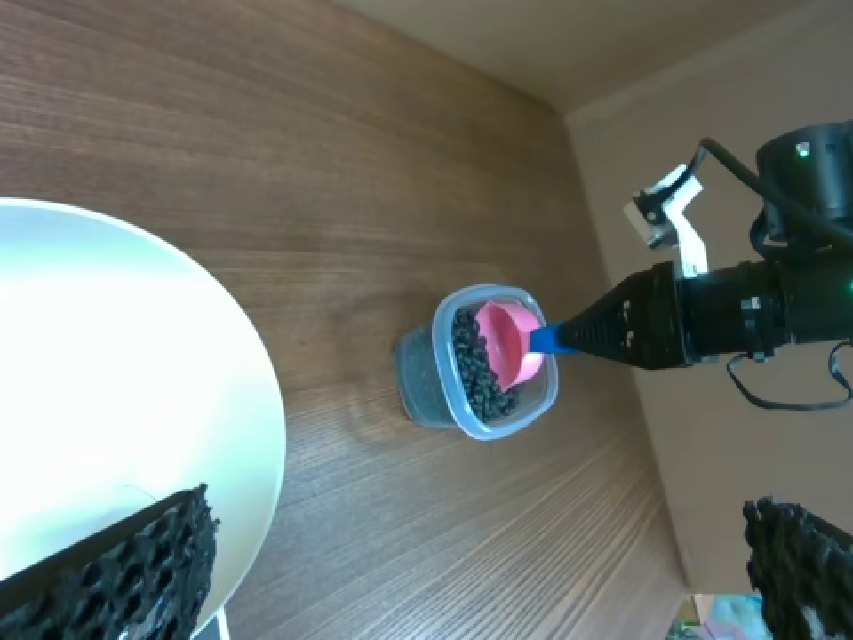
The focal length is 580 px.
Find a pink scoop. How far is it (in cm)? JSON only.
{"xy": [507, 320], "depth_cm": 47.7}
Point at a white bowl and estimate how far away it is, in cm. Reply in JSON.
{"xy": [105, 393], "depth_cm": 26.2}
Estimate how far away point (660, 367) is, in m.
0.367
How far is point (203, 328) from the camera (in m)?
0.255
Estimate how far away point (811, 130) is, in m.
0.337
